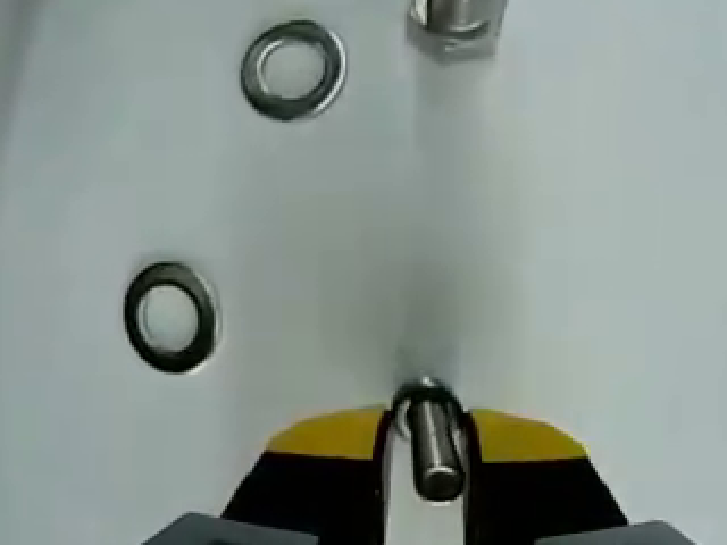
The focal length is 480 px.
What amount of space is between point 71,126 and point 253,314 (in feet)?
0.332

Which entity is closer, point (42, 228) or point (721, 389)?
point (721, 389)

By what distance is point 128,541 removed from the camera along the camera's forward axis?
0.491 feet

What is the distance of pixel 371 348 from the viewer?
0.142 metres

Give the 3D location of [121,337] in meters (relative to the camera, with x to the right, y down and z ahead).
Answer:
(-0.082, 0.024, 0.149)

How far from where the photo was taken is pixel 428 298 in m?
0.140

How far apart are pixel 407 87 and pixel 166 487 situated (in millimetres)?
157

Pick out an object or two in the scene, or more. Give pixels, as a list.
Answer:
- small bolt (435, 457)

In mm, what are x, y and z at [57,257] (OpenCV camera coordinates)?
(-112, -1, 152)

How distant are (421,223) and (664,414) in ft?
0.340

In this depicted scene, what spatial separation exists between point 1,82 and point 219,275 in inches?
5.60

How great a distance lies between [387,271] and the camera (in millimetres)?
141

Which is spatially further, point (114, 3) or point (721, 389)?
point (114, 3)

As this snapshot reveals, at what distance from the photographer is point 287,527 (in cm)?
6.8

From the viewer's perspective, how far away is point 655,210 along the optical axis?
13.4 cm

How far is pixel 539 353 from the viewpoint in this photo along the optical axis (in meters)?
0.137

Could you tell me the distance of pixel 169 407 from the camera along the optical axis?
147 mm
